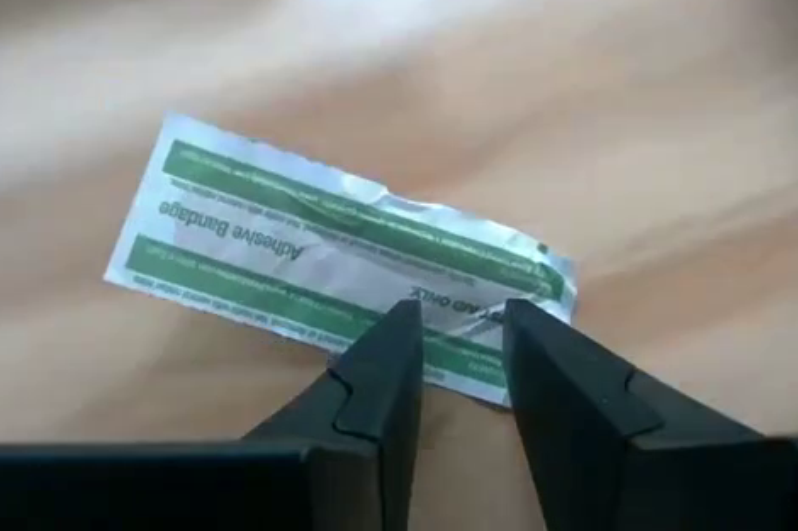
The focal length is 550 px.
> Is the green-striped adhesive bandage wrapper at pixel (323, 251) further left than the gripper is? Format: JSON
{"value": true}
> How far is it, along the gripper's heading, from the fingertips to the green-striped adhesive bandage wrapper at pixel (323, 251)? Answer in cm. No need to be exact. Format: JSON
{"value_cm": 2}
